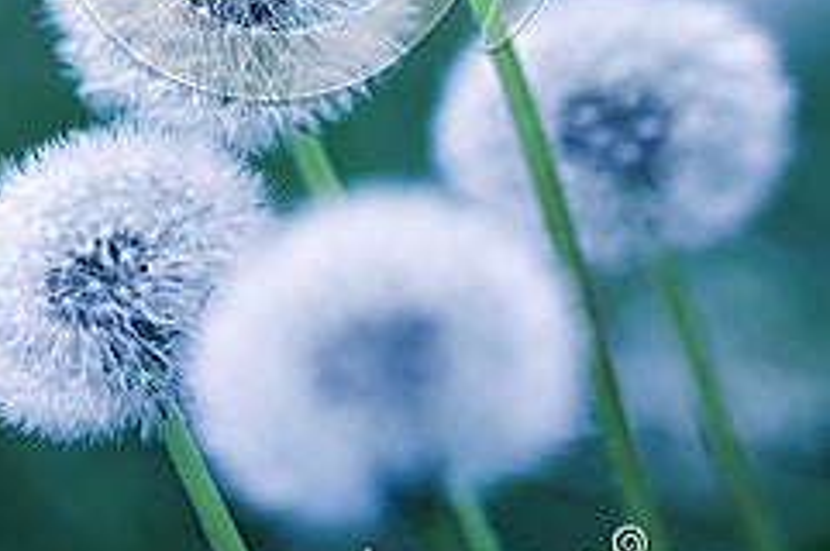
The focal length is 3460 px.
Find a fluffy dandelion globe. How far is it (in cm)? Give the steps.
Position in the image: (384, 359)
Endpoints: (194, 404), (569, 315)
Apparent size = sqrt((569 - 194)^2 + (404 - 315)^2) = 385 px
Physical size ≈ 4.2 cm
Depth = focal length * physical size / apparent size = 3460 * 4.2 / 385 = 37.7 cm
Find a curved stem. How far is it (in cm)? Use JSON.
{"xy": [545, 191], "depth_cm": 42.5}
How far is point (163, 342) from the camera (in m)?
0.418
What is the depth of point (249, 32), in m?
0.441
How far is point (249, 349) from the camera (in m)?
0.380
